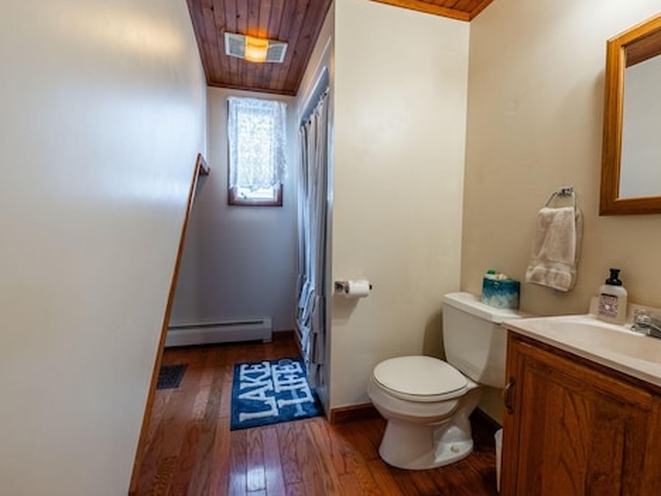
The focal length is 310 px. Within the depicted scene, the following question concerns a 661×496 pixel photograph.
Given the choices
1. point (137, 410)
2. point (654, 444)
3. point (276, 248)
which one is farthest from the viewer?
point (276, 248)

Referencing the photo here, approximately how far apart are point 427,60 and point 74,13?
172 centimetres

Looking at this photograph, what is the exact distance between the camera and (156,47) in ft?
3.71

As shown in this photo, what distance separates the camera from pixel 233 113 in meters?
2.73

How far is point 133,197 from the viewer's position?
0.91m

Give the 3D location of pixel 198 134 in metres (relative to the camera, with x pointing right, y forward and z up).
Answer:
(-0.94, 2.18, 0.80)

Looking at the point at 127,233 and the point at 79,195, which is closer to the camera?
the point at 79,195

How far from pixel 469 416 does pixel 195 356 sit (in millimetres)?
2113

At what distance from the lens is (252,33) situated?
6.72ft

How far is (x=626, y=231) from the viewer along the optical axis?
114cm

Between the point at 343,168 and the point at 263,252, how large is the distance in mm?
1530

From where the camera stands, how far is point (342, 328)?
178cm

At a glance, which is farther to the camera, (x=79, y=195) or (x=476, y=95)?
(x=476, y=95)

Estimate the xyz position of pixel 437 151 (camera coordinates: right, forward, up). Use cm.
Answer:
(63, 186, 57)

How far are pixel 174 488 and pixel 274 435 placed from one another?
0.51 metres

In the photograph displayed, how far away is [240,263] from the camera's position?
2928mm

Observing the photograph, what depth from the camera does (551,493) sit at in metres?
0.99

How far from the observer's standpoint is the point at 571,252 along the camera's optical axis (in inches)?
50.4

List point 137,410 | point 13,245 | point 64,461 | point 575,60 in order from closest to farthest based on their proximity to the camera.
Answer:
point 13,245
point 64,461
point 137,410
point 575,60

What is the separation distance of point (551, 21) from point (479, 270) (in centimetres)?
120

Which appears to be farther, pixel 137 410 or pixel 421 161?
pixel 421 161

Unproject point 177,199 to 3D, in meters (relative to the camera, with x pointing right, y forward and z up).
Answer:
(-0.77, 1.54, 0.24)

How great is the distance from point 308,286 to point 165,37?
162cm
